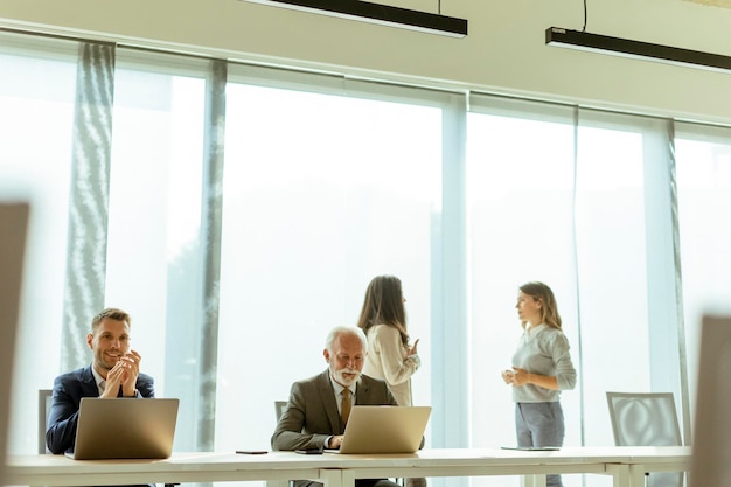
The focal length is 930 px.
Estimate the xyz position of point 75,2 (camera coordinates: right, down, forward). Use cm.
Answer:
(-171, -141, 547)

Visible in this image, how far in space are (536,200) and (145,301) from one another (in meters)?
2.86

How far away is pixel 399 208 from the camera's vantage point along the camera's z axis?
6.27 metres

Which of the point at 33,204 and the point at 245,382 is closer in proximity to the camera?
the point at 33,204

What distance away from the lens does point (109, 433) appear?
3125 millimetres

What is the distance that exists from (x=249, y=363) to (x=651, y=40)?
3865 millimetres

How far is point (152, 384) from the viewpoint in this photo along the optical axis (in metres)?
3.90

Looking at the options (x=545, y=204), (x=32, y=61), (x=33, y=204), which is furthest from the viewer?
(x=545, y=204)

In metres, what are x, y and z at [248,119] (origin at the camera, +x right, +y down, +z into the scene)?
(-0.75, -0.79, 5.94)

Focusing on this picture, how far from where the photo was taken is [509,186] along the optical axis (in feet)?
21.7

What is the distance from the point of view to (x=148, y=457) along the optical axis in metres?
3.23

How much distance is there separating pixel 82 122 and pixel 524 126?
3080mm

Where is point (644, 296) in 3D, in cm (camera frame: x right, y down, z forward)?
(208, 39, 695)

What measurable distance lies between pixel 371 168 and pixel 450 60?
0.95 meters

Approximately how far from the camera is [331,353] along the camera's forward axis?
4047 mm

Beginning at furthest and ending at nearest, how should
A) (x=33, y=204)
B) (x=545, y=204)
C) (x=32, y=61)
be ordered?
(x=545, y=204) > (x=32, y=61) > (x=33, y=204)

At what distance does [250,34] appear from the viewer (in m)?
5.87

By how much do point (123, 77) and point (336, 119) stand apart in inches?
55.2

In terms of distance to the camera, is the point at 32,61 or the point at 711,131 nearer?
the point at 32,61

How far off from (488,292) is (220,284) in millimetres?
1887

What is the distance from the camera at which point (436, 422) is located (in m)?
6.16

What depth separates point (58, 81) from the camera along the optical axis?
5.45m

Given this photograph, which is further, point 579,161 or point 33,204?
point 579,161
